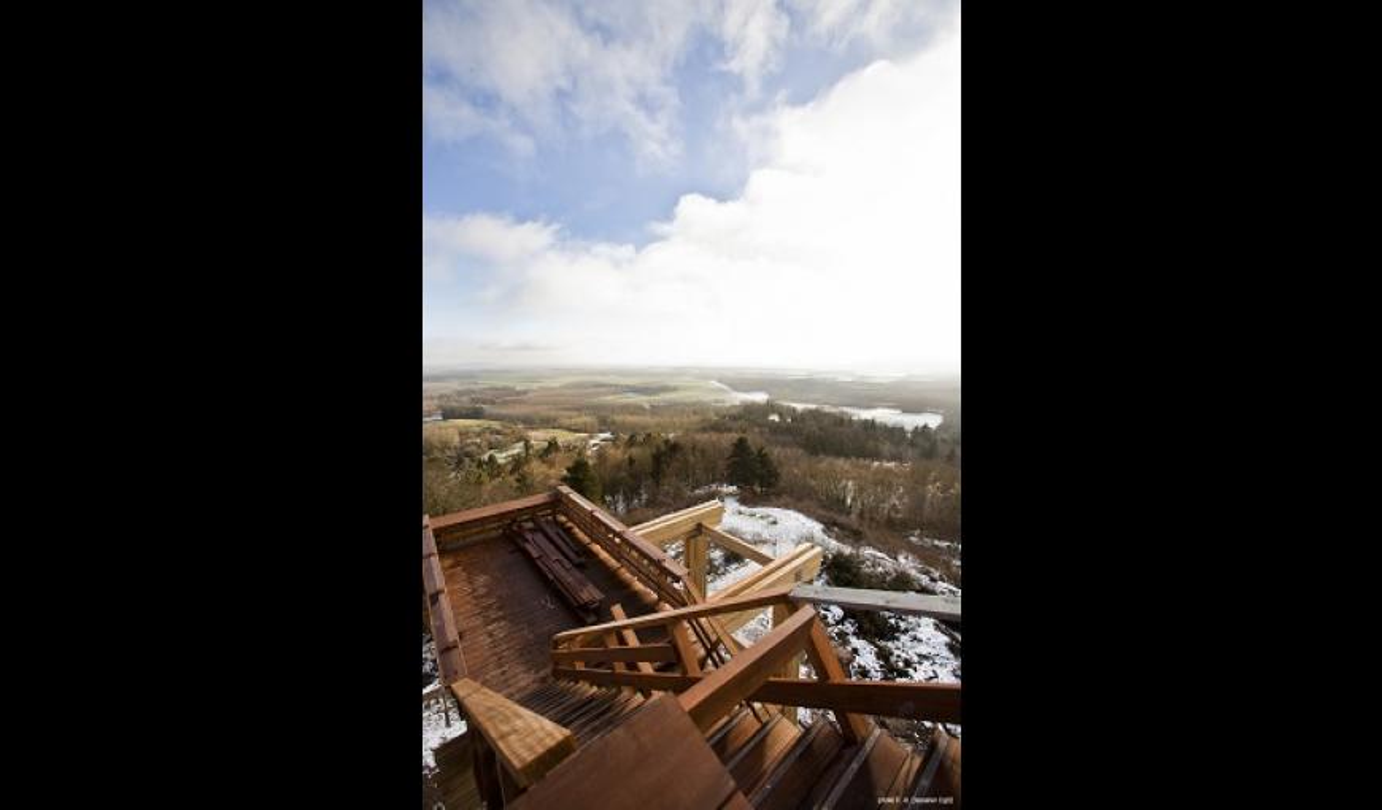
what depth is the wooden support post at (834, 674) at
[A] 5.06 m
[B] 2.56 m
[C] 10.02 m

[B]

Compared to 0.053 m, is the wooden support post at (834, 674) wider?
[A] Yes
[B] No

[A]

